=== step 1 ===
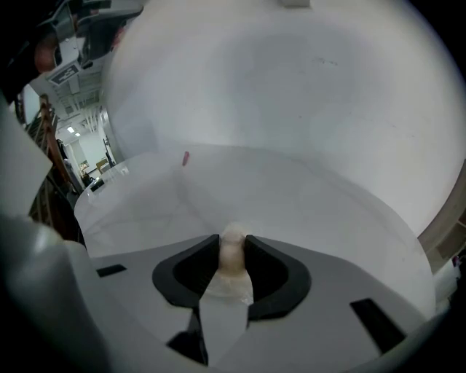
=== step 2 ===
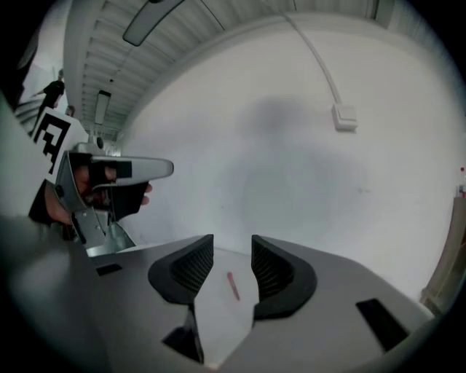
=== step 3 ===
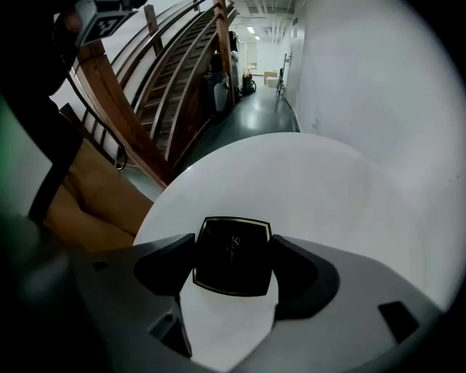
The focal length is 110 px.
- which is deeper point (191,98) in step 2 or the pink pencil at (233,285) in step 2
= point (191,98) in step 2
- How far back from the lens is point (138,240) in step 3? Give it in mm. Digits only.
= 119
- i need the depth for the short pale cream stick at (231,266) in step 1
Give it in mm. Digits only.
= 91
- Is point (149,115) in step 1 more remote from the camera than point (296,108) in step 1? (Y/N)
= Y
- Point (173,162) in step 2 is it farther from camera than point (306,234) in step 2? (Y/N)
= Y
